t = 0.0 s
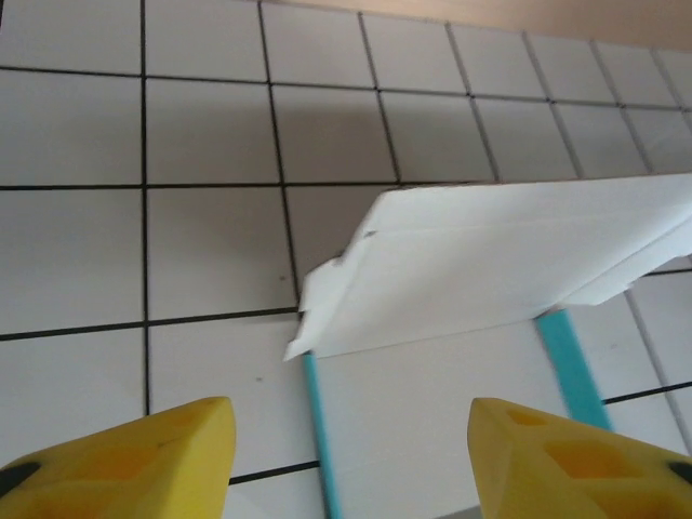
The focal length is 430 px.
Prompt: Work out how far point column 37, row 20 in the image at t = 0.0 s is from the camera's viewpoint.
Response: 329 mm.

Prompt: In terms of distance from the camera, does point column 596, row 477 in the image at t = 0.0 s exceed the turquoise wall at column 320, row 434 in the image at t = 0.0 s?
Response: No.

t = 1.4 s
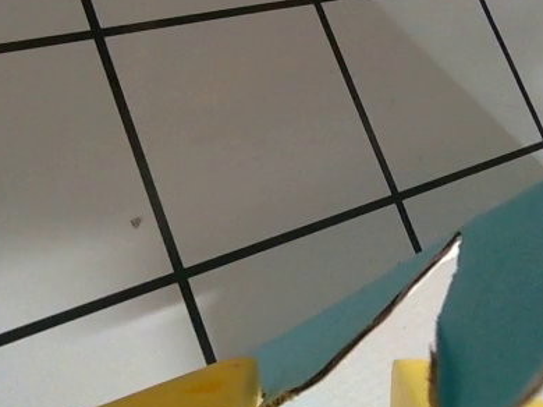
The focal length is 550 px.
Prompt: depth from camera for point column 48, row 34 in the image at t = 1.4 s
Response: 213 mm from the camera.

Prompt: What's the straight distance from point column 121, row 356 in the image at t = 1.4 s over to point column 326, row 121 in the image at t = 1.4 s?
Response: Around 124 mm, point to point.

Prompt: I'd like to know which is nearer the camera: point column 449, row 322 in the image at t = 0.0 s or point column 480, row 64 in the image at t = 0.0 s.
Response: That's point column 449, row 322 in the image at t = 0.0 s.

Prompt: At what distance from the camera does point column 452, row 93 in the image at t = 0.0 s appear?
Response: Estimated at 419 mm.

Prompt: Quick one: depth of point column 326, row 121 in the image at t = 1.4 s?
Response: About 240 mm from the camera.

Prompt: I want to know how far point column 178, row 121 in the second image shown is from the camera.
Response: The camera is 220 mm from point column 178, row 121 in the second image shown.

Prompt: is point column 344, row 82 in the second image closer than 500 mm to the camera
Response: Yes.

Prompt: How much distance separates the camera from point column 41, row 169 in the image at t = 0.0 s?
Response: I'd say 289 mm.

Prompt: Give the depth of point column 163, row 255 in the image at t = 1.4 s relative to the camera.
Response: 206 mm from the camera.

